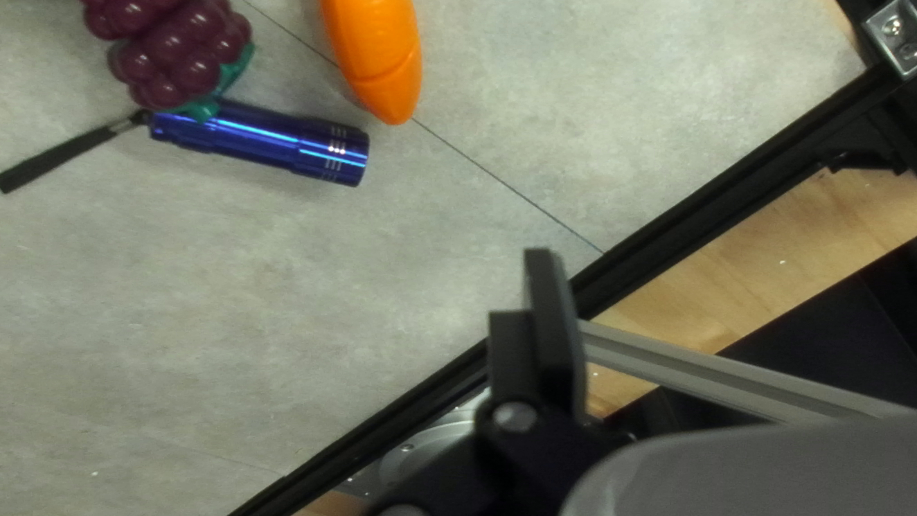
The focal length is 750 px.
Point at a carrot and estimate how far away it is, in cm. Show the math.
Pixel: (368, 10)
Opposite edges: (328, 33), (414, 11)
Apparent size = sqrt((414 - 328)^2 + (33 - 11)^2) = 89 px
Physical size: about 3.2 cm
Distance = focal length * physical size / apparent size = 750 * 3.2 / 89 = 27.0 cm
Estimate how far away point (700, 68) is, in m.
0.341
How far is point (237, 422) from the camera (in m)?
0.494
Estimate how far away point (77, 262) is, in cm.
37.2
